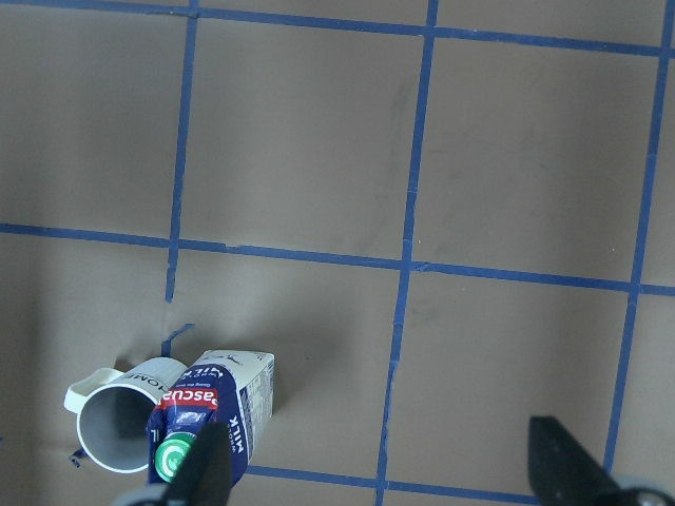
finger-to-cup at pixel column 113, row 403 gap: 414 mm
